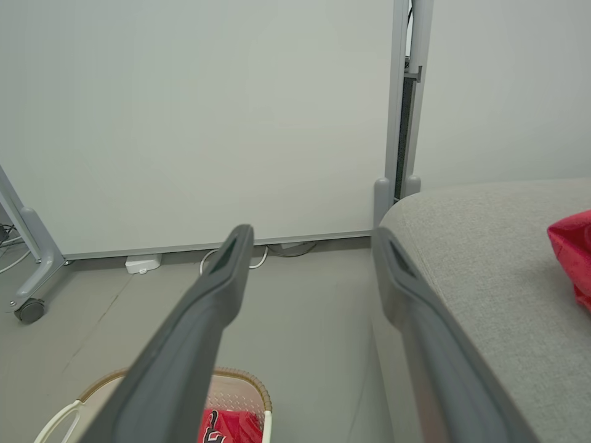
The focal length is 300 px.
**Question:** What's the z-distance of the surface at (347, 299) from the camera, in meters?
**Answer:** 0.749 m

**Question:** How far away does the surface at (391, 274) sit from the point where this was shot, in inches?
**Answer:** 3.2 in

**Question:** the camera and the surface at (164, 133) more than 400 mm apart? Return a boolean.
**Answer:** true

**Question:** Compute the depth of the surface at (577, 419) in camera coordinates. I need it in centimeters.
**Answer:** 17.6 cm

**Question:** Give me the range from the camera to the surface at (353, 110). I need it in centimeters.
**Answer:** 67.5 cm

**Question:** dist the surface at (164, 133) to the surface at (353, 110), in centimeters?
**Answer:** 43.9 cm

